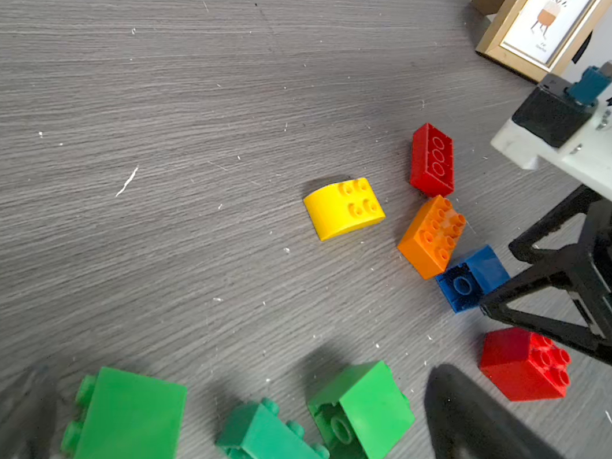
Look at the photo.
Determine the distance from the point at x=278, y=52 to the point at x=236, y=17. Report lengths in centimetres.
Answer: 5.0
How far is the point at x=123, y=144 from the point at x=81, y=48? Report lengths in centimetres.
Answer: 7.8
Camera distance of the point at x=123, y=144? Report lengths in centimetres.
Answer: 22.9
